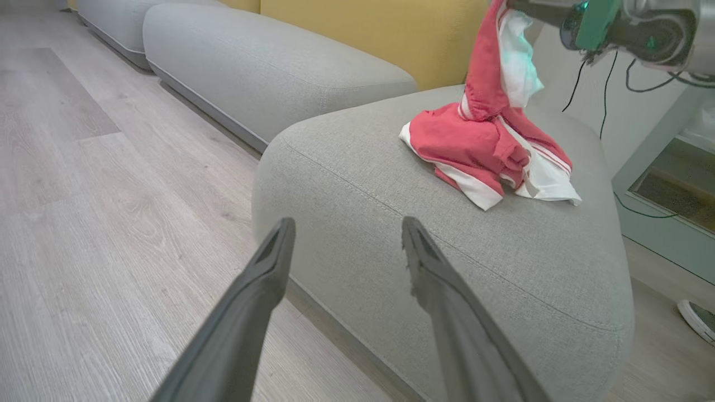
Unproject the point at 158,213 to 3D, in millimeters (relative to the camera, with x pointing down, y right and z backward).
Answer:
(55, -489, -670)

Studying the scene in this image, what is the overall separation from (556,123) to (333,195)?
84.2cm

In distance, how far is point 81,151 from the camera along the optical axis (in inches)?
31.18

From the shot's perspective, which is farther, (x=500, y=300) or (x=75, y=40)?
(x=75, y=40)

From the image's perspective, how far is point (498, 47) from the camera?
0.337 m

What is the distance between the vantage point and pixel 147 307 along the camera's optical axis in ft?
1.606

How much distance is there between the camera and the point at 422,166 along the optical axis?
15.18 inches

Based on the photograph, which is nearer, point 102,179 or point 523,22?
point 523,22

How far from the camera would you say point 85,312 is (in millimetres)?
458

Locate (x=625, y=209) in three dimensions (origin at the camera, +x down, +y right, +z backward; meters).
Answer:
(0.072, 1.101, -1.071)

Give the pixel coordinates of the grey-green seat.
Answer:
(447, 250)

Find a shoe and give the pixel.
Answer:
[698,318]

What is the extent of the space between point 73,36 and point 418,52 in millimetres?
2155

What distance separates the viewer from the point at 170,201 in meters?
0.711

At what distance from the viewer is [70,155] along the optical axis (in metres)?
0.765

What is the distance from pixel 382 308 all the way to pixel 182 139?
3.067ft

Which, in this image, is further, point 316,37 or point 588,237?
point 316,37

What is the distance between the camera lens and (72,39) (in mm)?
1556

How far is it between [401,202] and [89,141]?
3.413 feet
